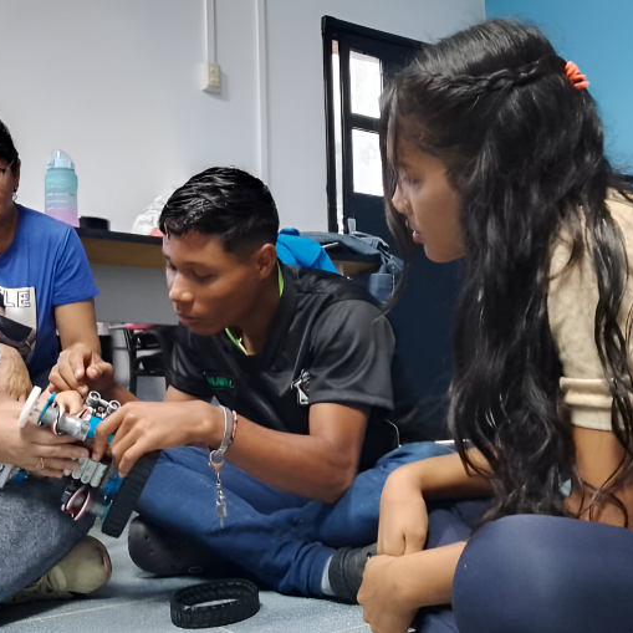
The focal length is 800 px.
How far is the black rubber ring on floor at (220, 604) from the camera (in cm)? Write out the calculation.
Endpoints: (170, 609), (259, 598)
Real size ~ 12.4 cm
Size in pixels = sqrt((259 - 170)**2 + (609 - 598)**2) = 90 px
Depth = focal length * real size / size in pixels = 800 * 12.4 / 90 = 110.2 cm
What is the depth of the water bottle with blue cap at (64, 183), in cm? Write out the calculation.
Endpoints: (59, 150), (62, 221)
Real size ~ 22.6 cm
Size in pixels = sqrt((62 - 59)**2 + (221 - 150)**2) = 71 px
Depth = focal length * real size / size in pixels = 800 * 22.6 / 71 = 254.6 cm
